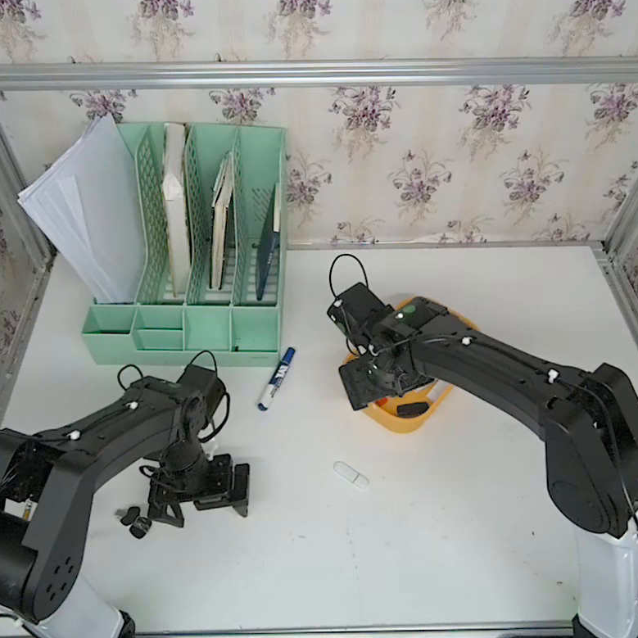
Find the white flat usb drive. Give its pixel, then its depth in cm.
(417, 475), 92.3 cm
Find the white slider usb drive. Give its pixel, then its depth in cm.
(305, 539), 85.9 cm
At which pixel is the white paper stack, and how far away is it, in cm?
(89, 202), 97.1 cm
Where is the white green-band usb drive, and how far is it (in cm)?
(358, 457), 93.0 cm
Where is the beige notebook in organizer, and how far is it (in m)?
(224, 184), 1.030 m
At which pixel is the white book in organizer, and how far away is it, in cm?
(176, 181), 94.5 cm
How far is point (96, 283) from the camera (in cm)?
102.5
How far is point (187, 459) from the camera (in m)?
0.748
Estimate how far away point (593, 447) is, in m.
0.509
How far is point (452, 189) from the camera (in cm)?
118.6
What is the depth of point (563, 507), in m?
0.555
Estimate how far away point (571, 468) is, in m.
0.514
